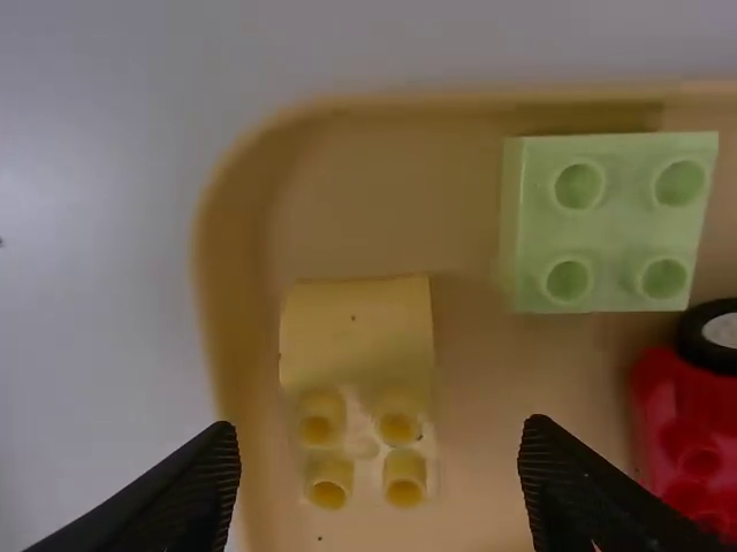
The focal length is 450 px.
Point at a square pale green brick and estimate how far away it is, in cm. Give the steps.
Pixel: (614, 224)
Edges: (607, 133), (611, 311)
Size in pixels = √((611 - 607)² + (311 - 133)²) = 178 px
Real size ≈ 3.2 cm
Distance = focal length × real size / size in pixels = 450 × 3.2 / 178 = 8.1 cm
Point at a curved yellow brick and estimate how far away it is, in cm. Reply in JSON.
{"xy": [356, 332], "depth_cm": 9.1}
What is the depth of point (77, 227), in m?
0.108
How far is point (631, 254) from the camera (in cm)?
8.0
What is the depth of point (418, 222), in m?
0.101
